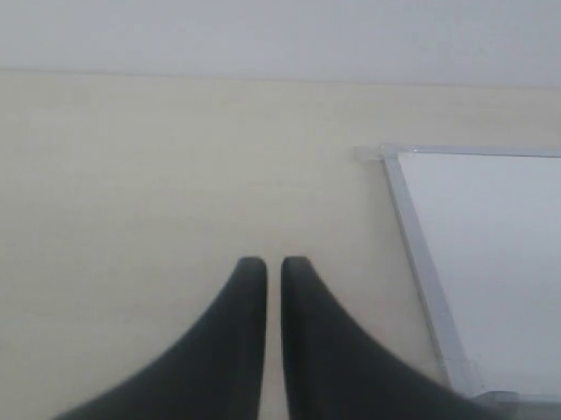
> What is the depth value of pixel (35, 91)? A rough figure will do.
about 25 inches
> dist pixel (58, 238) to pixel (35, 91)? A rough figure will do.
about 12 inches
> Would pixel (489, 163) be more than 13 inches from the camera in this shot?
yes
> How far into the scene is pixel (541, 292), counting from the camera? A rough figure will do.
about 15 inches
